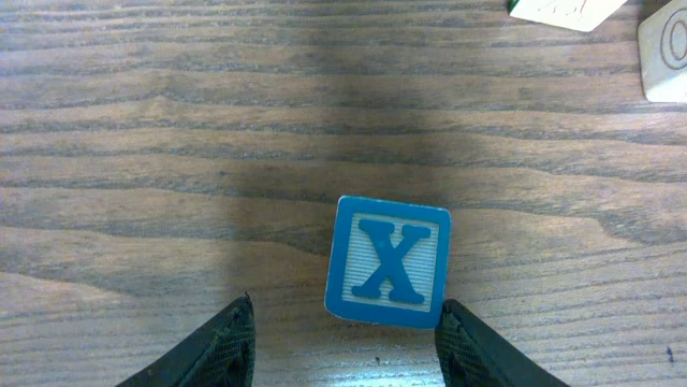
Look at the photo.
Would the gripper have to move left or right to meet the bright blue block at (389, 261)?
right
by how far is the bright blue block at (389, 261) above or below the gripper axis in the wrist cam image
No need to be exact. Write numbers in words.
two centimetres up
